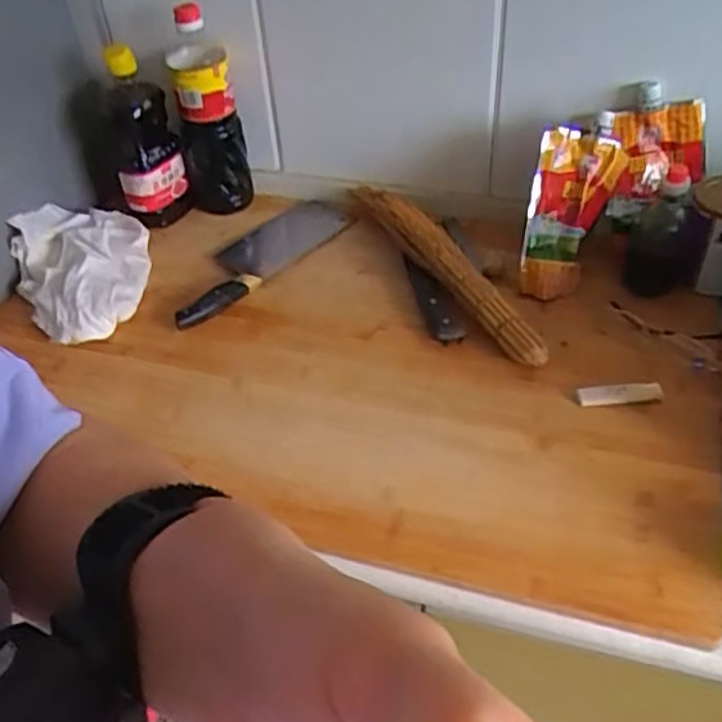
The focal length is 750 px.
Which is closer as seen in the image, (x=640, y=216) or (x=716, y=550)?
(x=716, y=550)

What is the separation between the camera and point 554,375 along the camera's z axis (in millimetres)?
808

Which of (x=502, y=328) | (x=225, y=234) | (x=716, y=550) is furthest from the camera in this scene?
(x=225, y=234)

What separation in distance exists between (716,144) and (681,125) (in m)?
0.341

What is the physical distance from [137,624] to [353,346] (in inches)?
25.80

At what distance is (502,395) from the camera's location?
78.8 cm

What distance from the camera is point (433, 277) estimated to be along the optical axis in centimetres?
89.8

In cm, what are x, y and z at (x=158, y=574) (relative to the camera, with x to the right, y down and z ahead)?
(-6.0, 6.4, 22.5)

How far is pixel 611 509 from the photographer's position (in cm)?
69.0

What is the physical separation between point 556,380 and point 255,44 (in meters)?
0.599

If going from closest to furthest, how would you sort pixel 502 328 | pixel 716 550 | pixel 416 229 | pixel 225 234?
pixel 716 550 < pixel 502 328 < pixel 416 229 < pixel 225 234

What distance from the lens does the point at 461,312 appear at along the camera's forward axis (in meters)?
0.863

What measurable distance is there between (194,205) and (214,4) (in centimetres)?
26.8

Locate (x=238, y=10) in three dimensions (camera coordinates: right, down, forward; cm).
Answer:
(-16.0, -45.9, 99.0)

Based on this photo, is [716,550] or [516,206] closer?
[716,550]

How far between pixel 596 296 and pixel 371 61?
37.8 cm

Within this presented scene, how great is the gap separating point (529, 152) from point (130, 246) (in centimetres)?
49.7

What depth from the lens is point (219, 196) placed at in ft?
3.405

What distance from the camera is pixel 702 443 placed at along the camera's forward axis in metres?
0.729

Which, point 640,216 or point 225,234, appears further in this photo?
point 225,234

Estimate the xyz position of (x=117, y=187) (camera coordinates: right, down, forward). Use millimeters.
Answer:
(-319, -228, 989)

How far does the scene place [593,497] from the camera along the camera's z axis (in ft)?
2.297

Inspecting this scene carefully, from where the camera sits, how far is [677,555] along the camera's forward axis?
65.0cm
